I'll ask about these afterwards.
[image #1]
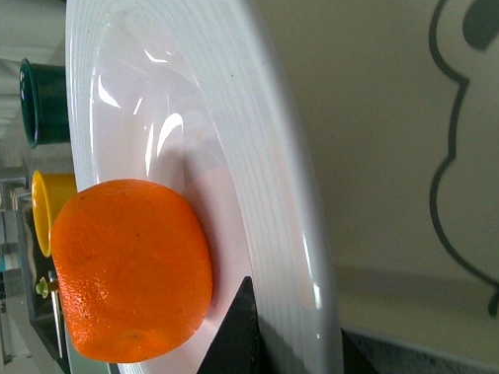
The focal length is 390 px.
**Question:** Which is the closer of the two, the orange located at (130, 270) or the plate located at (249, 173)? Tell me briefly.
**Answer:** Should be the plate.

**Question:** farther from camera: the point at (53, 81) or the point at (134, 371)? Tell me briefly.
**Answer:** Farther: the point at (53, 81)

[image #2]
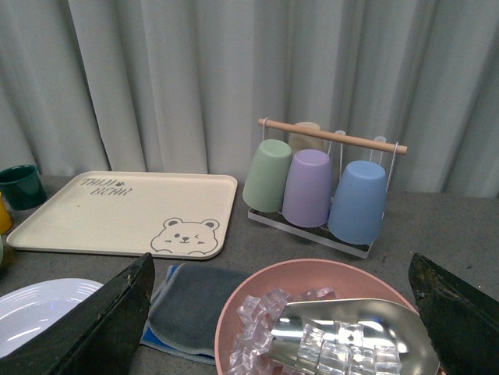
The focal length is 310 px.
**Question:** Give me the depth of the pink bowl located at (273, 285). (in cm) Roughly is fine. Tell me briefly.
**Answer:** 36cm or so.

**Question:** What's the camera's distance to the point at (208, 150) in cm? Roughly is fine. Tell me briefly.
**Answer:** Maybe 71cm.

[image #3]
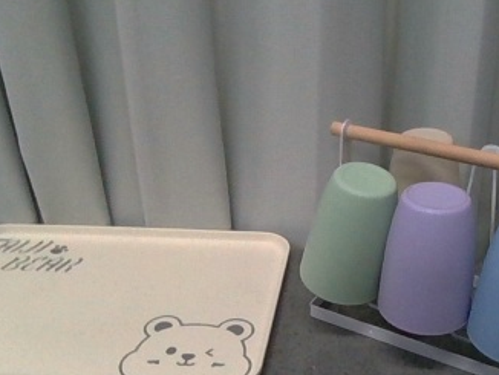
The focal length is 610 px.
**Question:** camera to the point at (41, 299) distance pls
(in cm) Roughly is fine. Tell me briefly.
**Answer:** 65cm.

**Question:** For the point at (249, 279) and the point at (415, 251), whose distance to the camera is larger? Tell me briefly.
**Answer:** Farther: the point at (249, 279)

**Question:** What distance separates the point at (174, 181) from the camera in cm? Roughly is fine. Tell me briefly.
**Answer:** About 71cm from the camera.

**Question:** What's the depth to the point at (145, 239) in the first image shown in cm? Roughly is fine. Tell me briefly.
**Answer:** 14cm or so.

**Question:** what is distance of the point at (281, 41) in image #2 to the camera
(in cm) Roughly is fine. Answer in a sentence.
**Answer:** It's roughly 57cm from the lens.

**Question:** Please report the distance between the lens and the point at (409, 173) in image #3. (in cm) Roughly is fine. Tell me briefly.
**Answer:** 57cm.

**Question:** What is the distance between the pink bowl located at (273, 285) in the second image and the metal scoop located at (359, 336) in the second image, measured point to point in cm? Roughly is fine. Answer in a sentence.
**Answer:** My estimate is 11cm.

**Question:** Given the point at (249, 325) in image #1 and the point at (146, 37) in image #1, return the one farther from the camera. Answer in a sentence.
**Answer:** The point at (146, 37) in image #1 is the farther one.

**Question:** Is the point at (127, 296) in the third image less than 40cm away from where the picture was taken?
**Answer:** no

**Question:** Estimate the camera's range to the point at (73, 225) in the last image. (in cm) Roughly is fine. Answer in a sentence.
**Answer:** The point at (73, 225) in the last image sits about 76cm away.

